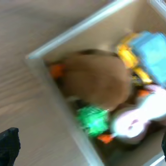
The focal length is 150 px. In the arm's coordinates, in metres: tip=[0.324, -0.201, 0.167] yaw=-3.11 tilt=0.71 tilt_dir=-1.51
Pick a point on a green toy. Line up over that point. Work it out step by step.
Green toy: at (94, 118)
Where the gripper would land: (91, 128)
Offset right in the picture ≈ 0.005 m
Offset up in the picture ≈ 0.014 m
Picture right, in the arm's axes = (cos(yaw), sin(yaw)) = (cos(-3.11), sin(-3.11)) = (-1.000, -0.032)
Picture up, in the arm's axes = (-sin(yaw), cos(yaw)) = (0.032, -1.000)
Move = offset right * picture right + offset up * picture up = 0.005 * (-1.000, -0.032) + 0.014 * (0.032, -1.000) = (-0.005, -0.014) m
Goal = tip + move = (0.324, -0.201) + (-0.005, -0.014) = (0.319, -0.215) m
Distance to move = sqrt((-0.005)^2 + (-0.014)^2) = 0.015 m
Lined up before the move (within 0.02 m)? 0.015 < 0.02, so yes
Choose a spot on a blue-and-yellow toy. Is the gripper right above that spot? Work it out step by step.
Blue-and-yellow toy: at (154, 55)
Where the gripper would land: (91, 128)
Offset right in the picture ≈ 0.091 m
Offset up in the picture ≈ 0.101 m
Picture right, in the arm's axes = (cos(yaw), sin(yaw)) = (cos(-3.11), sin(-3.11)) = (-1.000, -0.032)
Picture up, in the arm's axes = (-sin(yaw), cos(yaw)) = (0.032, -1.000)
Move = offset right * picture right + offset up * picture up = 0.091 * (-1.000, -0.032) + 0.101 * (0.032, -1.000) = (-0.088, -0.104) m
Goal = tip + move = (0.324, -0.201) + (-0.088, -0.104) = (0.236, -0.305) m
Distance to move = sqrt((-0.088)^2 + (-0.104)^2) = 0.136 m
Lined up (within 0.02 m)? 0.136 >= 0.02, so no
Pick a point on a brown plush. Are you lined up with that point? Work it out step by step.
Brown plush: at (97, 80)
Where the gripper would land: (91, 128)
Offset right in the picture ≈ 0.009 m
Offset up in the picture ≈ 0.061 m
Picture right, in the arm's axes = (cos(yaw), sin(yaw)) = (cos(-3.11), sin(-3.11)) = (-1.000, -0.032)
Picture up, in the arm's axes = (-sin(yaw), cos(yaw)) = (0.032, -1.000)
Move = offset right * picture right + offset up * picture up = 0.009 * (-1.000, -0.032) + 0.061 * (0.032, -1.000) = (-0.007, -0.061) m
Goal = tip + move = (0.324, -0.201) + (-0.007, -0.061) = (0.317, -0.262) m
Distance to move = sqrt((-0.007)^2 + (-0.061)^2) = 0.061 m
Lined up (within 0.02 m)? 0.061 >= 0.02, so no
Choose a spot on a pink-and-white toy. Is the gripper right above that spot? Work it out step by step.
Pink-and-white toy: at (148, 115)
Where the gripper would land: (91, 128)
Offset right in the picture ≈ 0.081 m
Offset up in the picture ≈ 0.018 m
Picture right, in the arm's axes = (cos(yaw), sin(yaw)) = (cos(-3.11), sin(-3.11)) = (-1.000, -0.032)
Picture up, in the arm's axes = (-sin(yaw), cos(yaw)) = (0.032, -1.000)
Move = offset right * picture right + offset up * picture up = 0.081 * (-1.000, -0.032) + 0.018 * (0.032, -1.000) = (-0.080, -0.021) m
Goal = tip + move = (0.324, -0.201) + (-0.080, -0.021) = (0.244, -0.222) m
Distance to move = sqrt((-0.080)^2 + (-0.021)^2) = 0.083 m
Lined up (within 0.02 m)? 0.083 >= 0.02, so no
